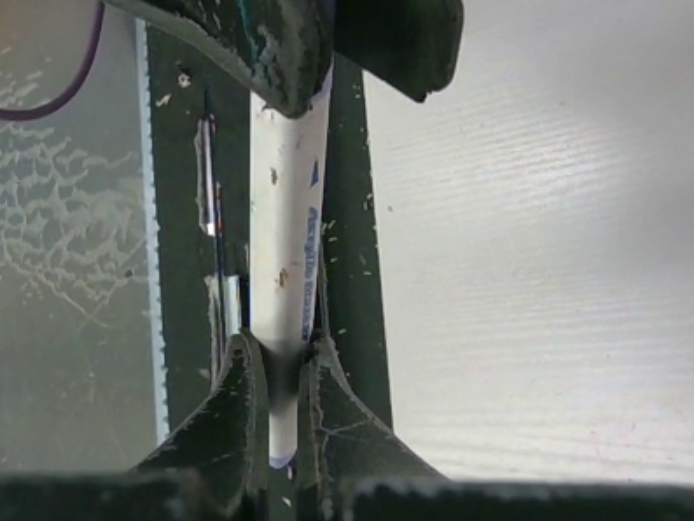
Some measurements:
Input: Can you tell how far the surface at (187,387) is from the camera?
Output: Its depth is about 413 millimetres.
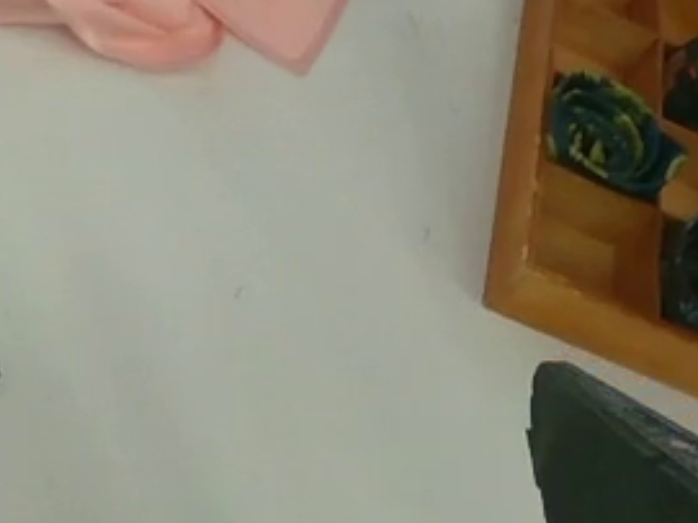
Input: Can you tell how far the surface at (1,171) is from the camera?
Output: Its depth is about 532 millimetres.
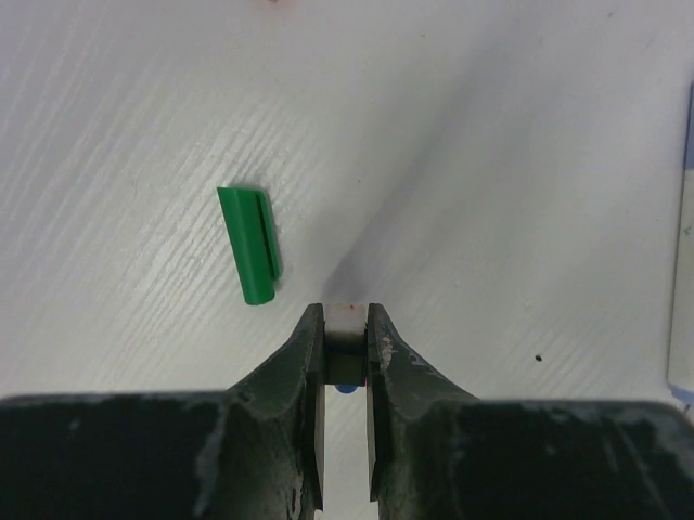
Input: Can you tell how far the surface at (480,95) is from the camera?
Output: Its depth is about 143 millimetres.
